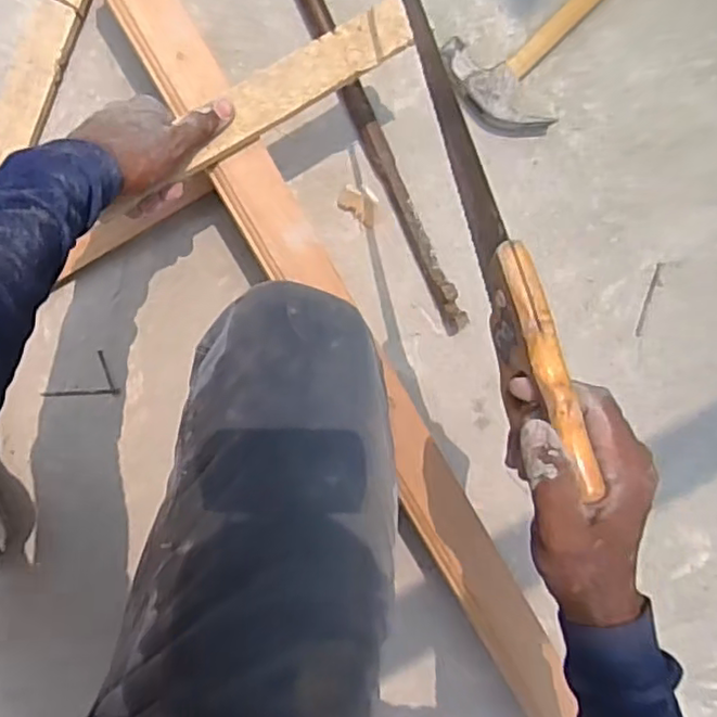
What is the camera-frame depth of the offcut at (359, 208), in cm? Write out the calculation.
Edges: (339, 193), (376, 219)
True size across the line of sight ≈ 4.5 cm
Apparent size = √((376 − 339)² + (219 − 193)²) = 45 px
Focal length ≈ 680 px
Depth = focal length × true size / apparent size = 680 × 4.5 / 45 = 68.0 cm
